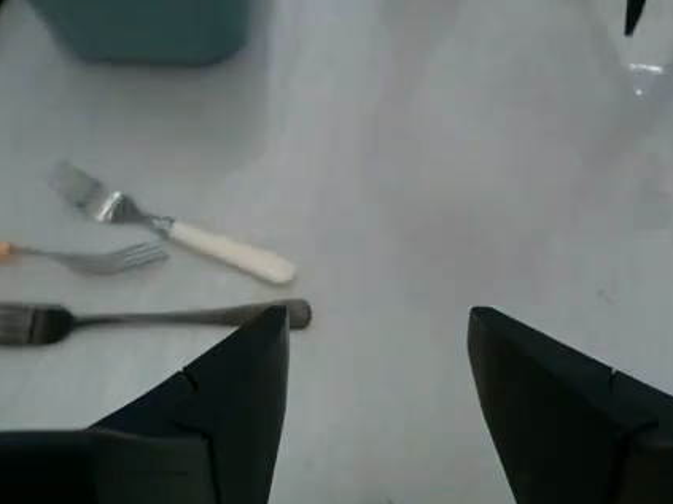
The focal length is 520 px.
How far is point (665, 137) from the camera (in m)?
0.440
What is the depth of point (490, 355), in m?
0.093
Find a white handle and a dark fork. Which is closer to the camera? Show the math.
White handle: pixel (258, 261), depth ≈ 34.1 cm
Dark fork: pixel (3, 323), depth ≈ 29.9 cm
Compare the depths: 29.9 < 34.1
Closer: dark fork
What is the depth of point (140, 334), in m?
0.317
